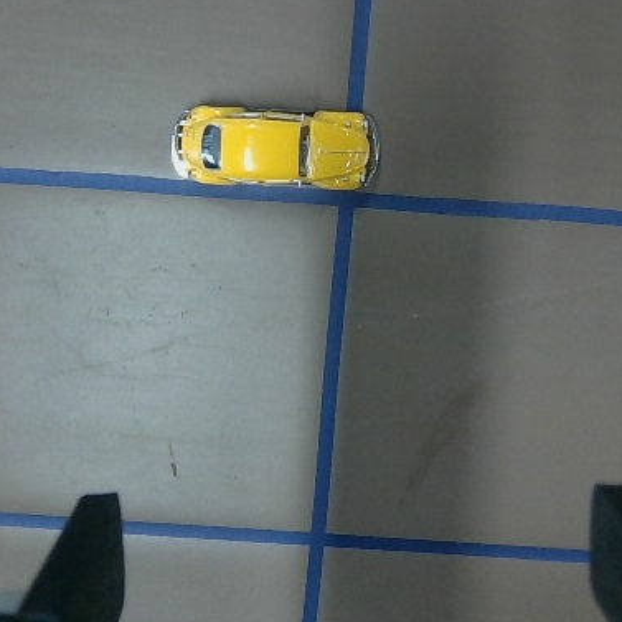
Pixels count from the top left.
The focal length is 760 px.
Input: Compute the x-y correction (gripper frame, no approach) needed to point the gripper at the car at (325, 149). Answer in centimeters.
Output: right 0.6 cm, then up 7.4 cm
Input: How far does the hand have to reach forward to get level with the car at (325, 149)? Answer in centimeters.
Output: 30.5 cm
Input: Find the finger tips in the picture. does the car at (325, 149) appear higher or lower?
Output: higher
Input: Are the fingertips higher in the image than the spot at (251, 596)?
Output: yes
